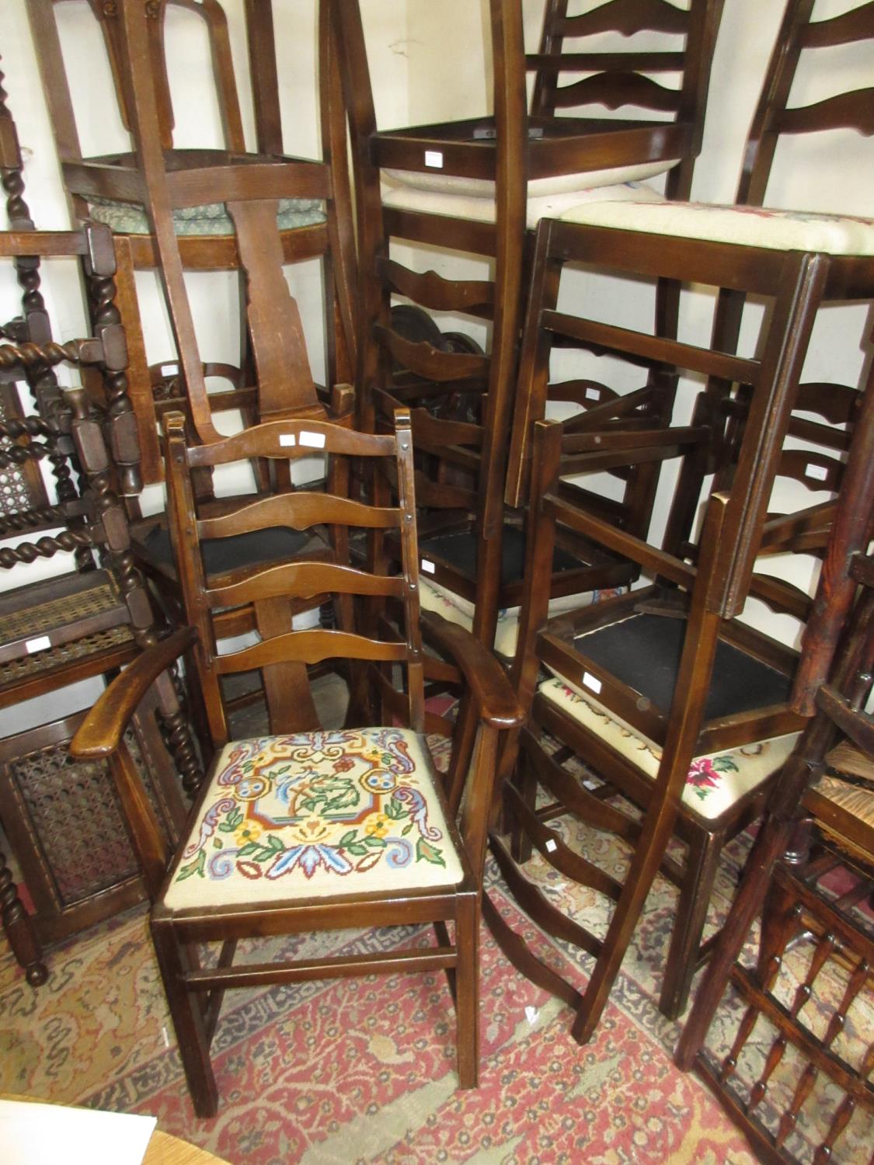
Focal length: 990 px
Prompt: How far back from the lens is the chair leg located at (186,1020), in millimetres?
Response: 1809 millimetres

